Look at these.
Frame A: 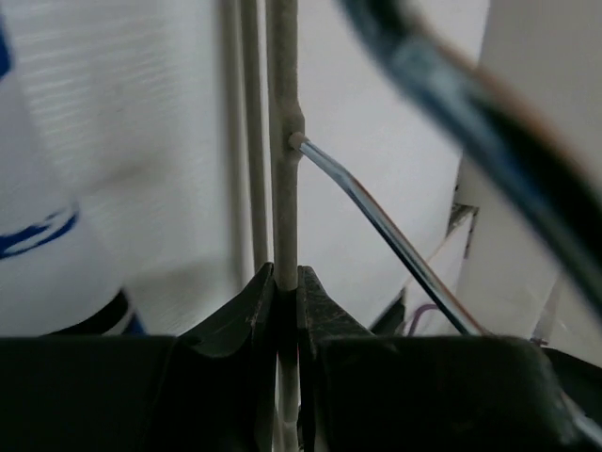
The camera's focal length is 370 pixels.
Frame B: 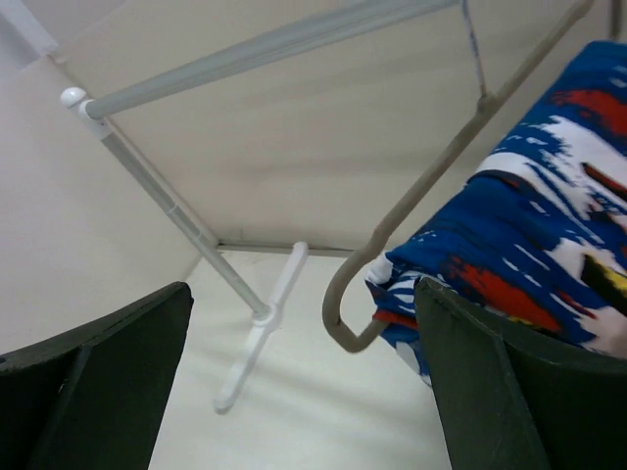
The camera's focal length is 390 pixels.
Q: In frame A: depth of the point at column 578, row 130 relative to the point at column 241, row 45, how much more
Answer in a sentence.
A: How much farther the point at column 578, row 130 is than the point at column 241, row 45 from the camera: 27.3cm.
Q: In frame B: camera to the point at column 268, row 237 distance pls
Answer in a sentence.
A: The camera sees the point at column 268, row 237 at a depth of 93.4cm.
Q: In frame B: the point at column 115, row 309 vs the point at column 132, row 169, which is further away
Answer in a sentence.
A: Of the point at column 115, row 309 and the point at column 132, row 169, the one with the larger depth is the point at column 115, row 309.
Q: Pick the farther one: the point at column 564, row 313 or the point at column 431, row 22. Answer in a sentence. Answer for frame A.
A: Of the point at column 564, row 313 and the point at column 431, row 22, the one with the larger depth is the point at column 564, row 313.
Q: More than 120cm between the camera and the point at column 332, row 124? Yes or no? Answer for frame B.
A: no
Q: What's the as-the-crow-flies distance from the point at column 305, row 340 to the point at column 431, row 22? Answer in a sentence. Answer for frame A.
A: The segment joining the point at column 305, row 340 and the point at column 431, row 22 has a length of 26.7cm.
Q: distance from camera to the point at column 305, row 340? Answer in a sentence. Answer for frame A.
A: Looking through the camera, the point at column 305, row 340 is about 7.7cm away.
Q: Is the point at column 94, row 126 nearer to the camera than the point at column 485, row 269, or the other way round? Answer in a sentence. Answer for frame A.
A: Comparing the point at column 485, row 269 with the point at column 94, row 126, the nearer to the camera is the point at column 94, row 126.
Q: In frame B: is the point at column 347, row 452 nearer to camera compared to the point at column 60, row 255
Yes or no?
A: yes
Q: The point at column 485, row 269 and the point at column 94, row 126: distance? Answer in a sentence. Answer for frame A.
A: The point at column 485, row 269 and the point at column 94, row 126 are 58.7cm apart.
